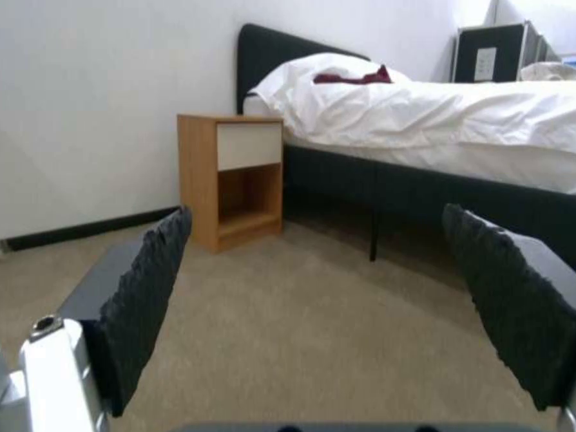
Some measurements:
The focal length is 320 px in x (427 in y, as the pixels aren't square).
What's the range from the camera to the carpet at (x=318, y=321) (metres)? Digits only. 0.96
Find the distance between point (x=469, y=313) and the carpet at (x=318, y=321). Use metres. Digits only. 0.50
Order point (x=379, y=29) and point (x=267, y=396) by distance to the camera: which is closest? point (x=267, y=396)
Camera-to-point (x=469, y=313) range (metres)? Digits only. 1.01
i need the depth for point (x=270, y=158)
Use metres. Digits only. 1.50
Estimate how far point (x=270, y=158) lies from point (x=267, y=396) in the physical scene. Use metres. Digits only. 0.94
